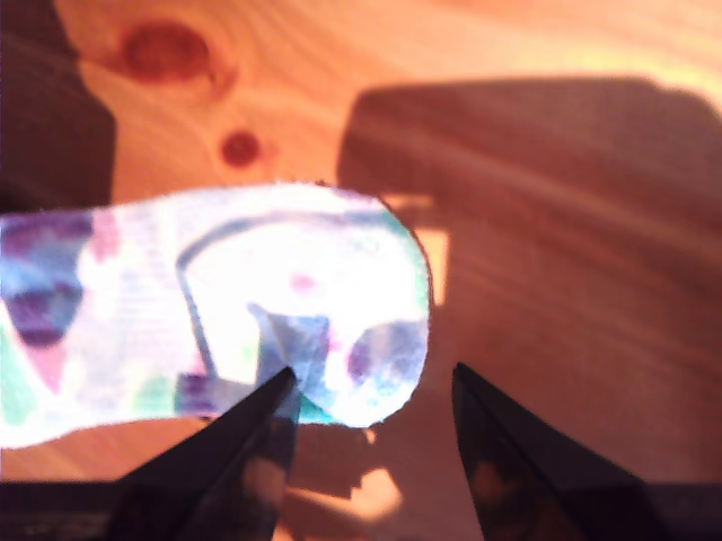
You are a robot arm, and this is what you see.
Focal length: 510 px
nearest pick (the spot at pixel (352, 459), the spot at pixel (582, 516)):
The spot at pixel (582, 516).
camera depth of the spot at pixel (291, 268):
6 inches.
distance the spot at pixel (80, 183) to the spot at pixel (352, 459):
5 inches.
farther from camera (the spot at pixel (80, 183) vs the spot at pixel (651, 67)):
The spot at pixel (80, 183).
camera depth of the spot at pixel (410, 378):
6 inches.
